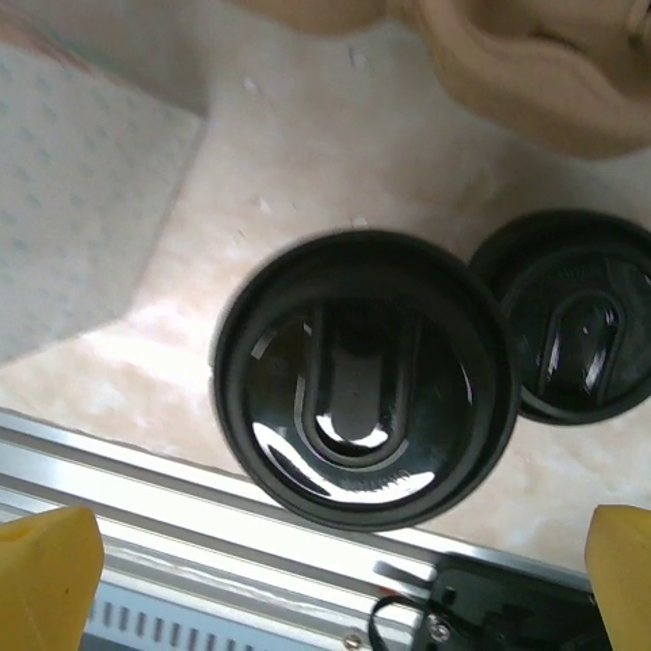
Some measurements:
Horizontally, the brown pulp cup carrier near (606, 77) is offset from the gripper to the right.
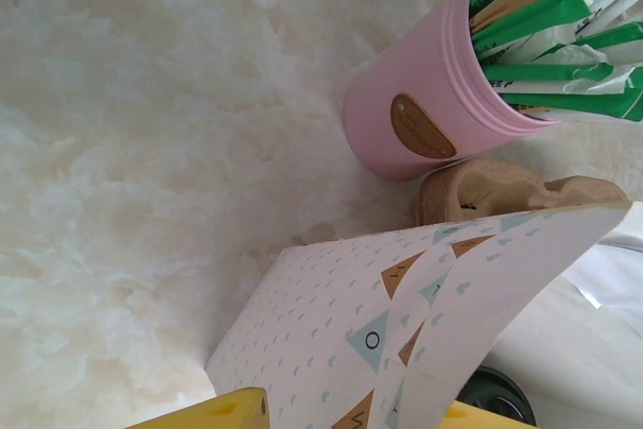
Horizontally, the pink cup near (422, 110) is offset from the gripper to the right.
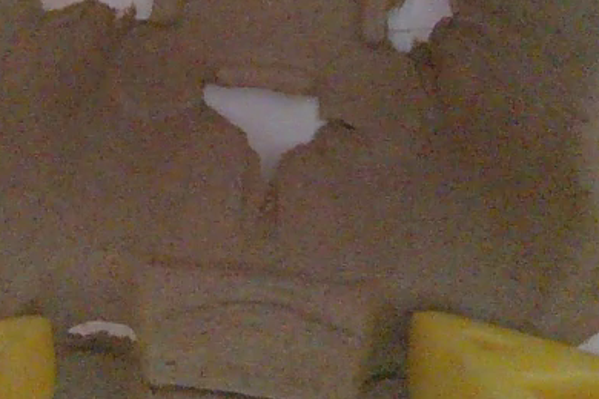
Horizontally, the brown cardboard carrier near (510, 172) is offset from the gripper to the right.
